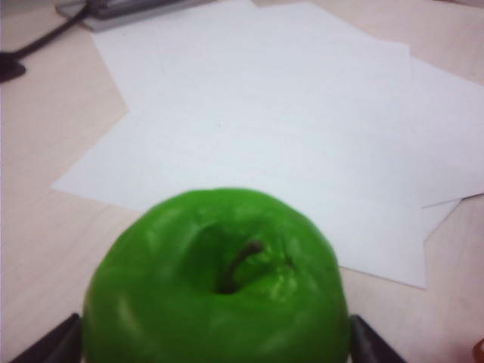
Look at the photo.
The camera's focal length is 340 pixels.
How far does the TCP still need to travel forward to reach the level of the green apple at x=216, y=283? (in centimeters)
0.5 centimetres
How far should the fingers shift up or down, in the wrist frame, to be in line with the green apple at x=216, y=283? (in centimeters)
0.8 centimetres up
